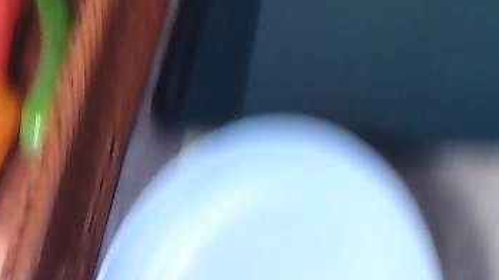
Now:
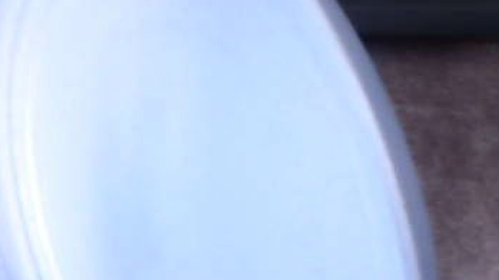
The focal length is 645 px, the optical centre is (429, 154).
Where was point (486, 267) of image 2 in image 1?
out of view
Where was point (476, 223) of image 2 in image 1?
out of view
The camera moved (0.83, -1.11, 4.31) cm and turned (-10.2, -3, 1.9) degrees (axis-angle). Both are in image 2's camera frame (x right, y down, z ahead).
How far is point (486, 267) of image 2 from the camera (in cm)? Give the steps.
In image 1: out of view, so can't triangulate
Depth ≈ 21.7 cm
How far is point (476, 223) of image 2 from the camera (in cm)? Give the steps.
In image 1: out of view, so can't triangulate
Depth ≈ 22.1 cm
